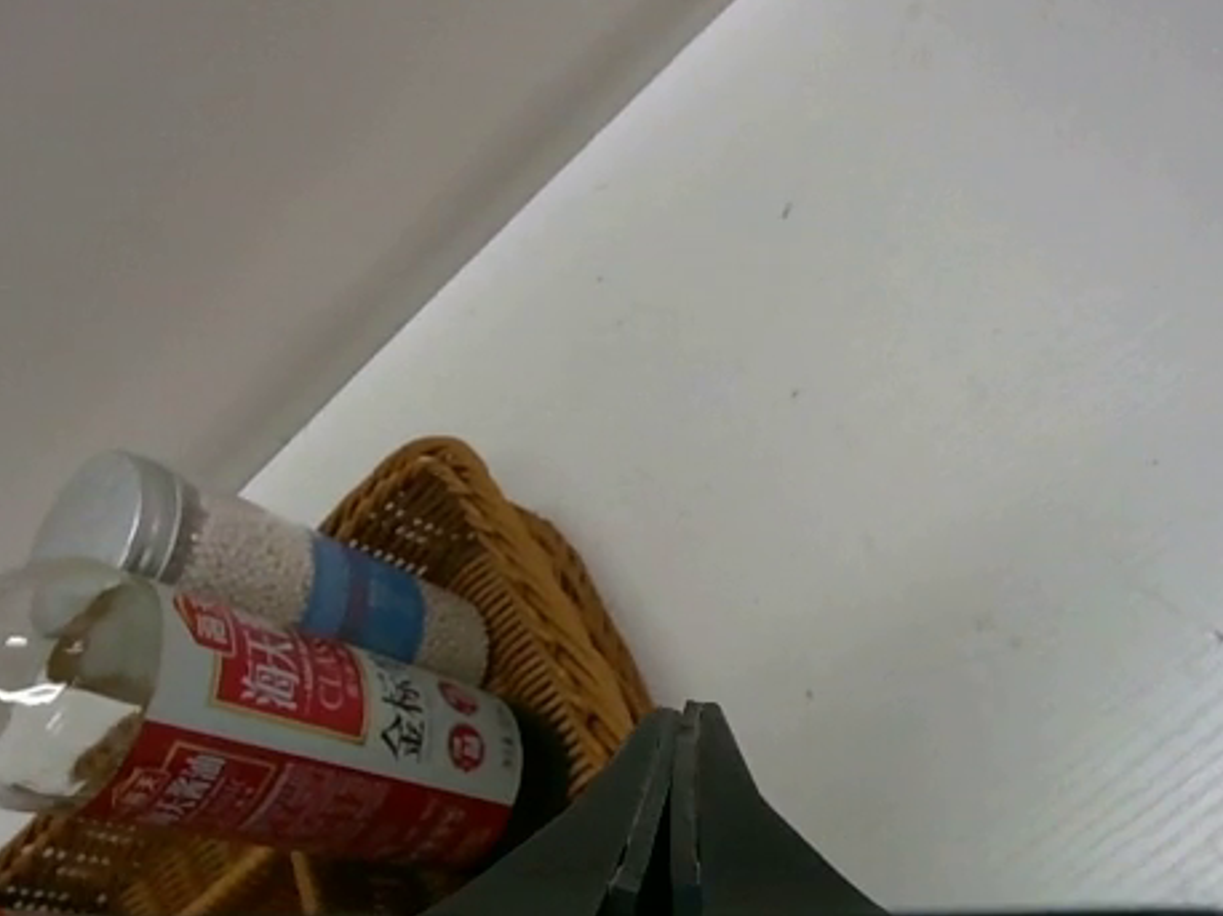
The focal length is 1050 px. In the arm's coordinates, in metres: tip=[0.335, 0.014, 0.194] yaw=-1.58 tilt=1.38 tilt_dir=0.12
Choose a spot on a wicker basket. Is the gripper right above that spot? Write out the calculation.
Wicker basket: pixel (433, 516)
Where the gripper would land: (1064, 910)
Error right in the image ≈ -0.212 m
Error up in the image ≈ 0.168 m
Image right, in the arm's axes = (cos(yaw), sin(yaw)) = (cos(-1.58), sin(-1.58)) = (-0.009, -1.000)
Image up, in the arm's axes = (-sin(yaw), cos(yaw)) = (1.000, -0.009)
Move = error right × image right + error up × image up = -0.212 × (-0.009, -1.000) + 0.168 × (1.000, -0.009) = (0.170, 0.210) m
Target = tip + move = (0.335, 0.014) + (0.170, 0.210) = (0.505, 0.224) m
Length of the move = √(0.170² + 0.210²) = 0.270 m
Lined up (within 0.02 m)? 0.270 ≥ 0.02, so no
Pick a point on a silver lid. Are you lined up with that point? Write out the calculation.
Silver lid: pixel (118, 511)
Where the gripper would land: (1064, 910)
Error right in the image ≈ -0.206 m
Error up in the image ≈ 0.110 m
Image right, in the arm's axes = (cos(yaw), sin(yaw)) = (cos(-1.58), sin(-1.58)) = (-0.009, -1.000)
Image up, in the arm's axes = (-sin(yaw), cos(yaw)) = (1.000, -0.009)
Move = error right × image right + error up × image up = -0.206 × (-0.009, -1.000) + 0.110 × (1.000, -0.009) = (0.112, 0.205) m
Target = tip + move = (0.335, 0.014) + (0.112, 0.205) = (0.447, 0.219) m
Length of the move = √(0.112² + 0.205²) = 0.234 m
Lined up (within 0.02 m)? 0.234 ≥ 0.02, so no
